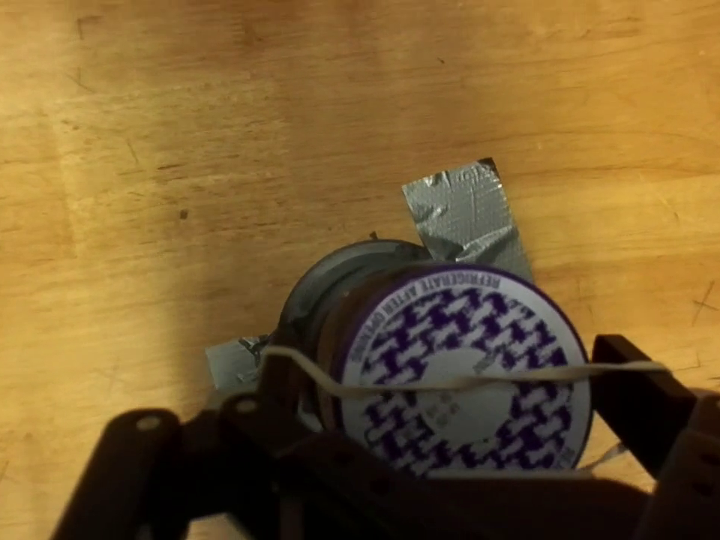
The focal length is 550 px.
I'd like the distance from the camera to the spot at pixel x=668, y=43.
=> Approximately 11.5 in.
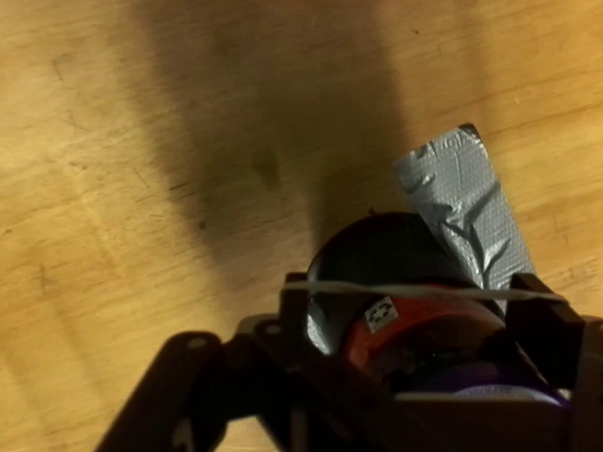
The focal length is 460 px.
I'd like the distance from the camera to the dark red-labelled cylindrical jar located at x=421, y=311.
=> Approximately 6.6 in.
